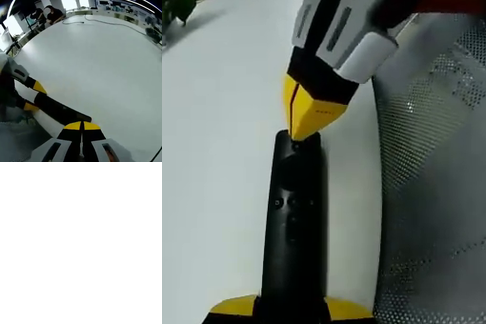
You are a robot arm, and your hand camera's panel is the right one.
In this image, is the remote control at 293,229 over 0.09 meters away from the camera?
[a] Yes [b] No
[a]
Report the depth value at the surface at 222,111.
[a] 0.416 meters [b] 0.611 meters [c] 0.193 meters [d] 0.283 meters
[c]
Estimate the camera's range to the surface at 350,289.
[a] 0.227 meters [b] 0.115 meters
[b]
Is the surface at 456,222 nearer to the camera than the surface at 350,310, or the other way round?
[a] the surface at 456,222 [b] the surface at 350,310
[b]
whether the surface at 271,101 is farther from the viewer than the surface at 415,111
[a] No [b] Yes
[b]
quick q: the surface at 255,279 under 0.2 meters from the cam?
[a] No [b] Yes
[b]
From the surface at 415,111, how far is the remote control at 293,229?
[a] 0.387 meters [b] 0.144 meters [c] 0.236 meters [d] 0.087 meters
[b]
